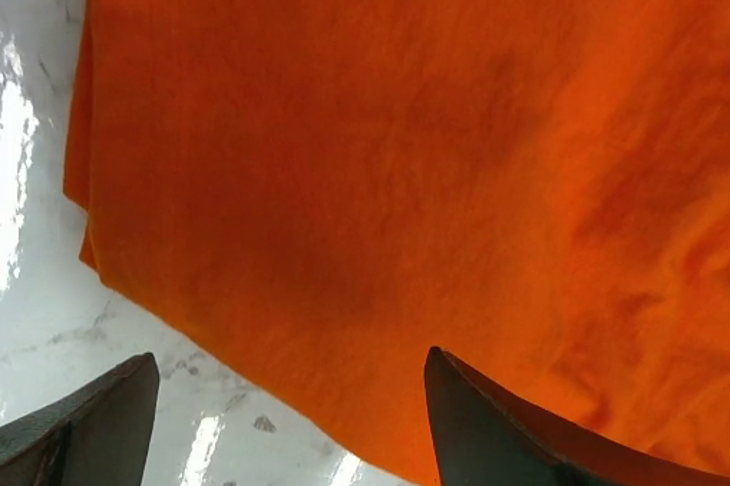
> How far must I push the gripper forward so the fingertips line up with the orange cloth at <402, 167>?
4.8 cm.
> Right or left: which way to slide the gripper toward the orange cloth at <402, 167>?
Right.
